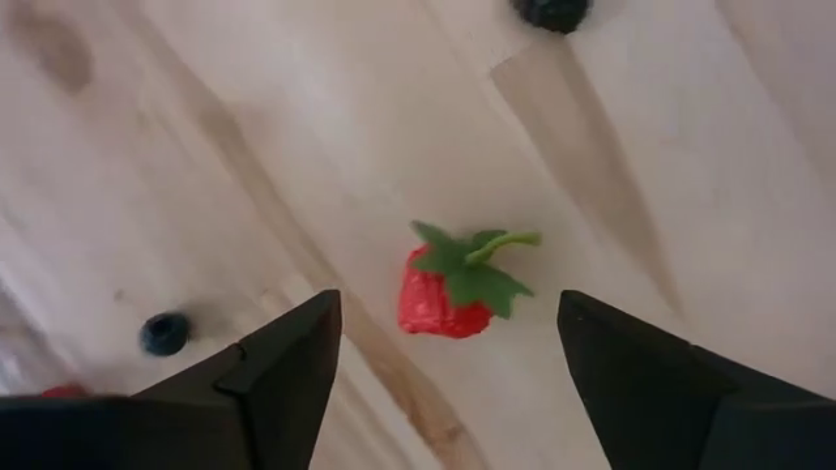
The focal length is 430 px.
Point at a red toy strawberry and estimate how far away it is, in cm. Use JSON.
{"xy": [457, 291], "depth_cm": 12.6}
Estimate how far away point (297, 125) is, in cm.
14.6
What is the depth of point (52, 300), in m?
0.148
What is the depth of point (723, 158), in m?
0.152
